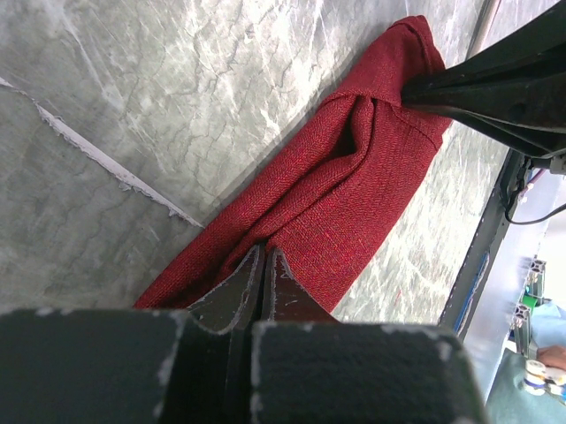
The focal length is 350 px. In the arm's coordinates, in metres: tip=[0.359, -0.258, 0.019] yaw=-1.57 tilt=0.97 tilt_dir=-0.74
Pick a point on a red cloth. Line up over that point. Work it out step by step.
Red cloth: pixel (329, 199)
Where the gripper would land: (252, 249)
Gap right in the image ≈ 0.029 m
Gap up in the image ≈ 0.022 m
Image right, in the arm's axes = (cos(yaw), sin(yaw)) = (cos(-1.57), sin(-1.57)) = (0.001, -1.000)
Image up, in the arm's axes = (-sin(yaw), cos(yaw)) = (1.000, 0.001)
Move = gap right × image right + gap up × image up = 0.029 × (0.001, -1.000) + 0.022 × (1.000, 0.001) = (0.022, -0.029) m
New position = tip + move = (0.359, -0.258) + (0.022, -0.029) = (0.381, -0.287) m
Distance to move = √(0.022² + (-0.029)²) = 0.036 m
Lined up already (within 0.02 m)? 0.036 ≥ 0.02, so no
